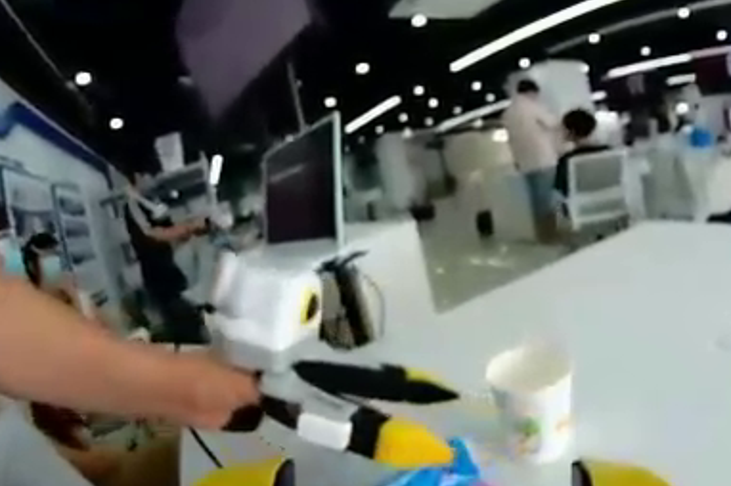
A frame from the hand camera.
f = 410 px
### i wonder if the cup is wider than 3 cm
yes

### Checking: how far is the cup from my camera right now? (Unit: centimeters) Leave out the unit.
28.2

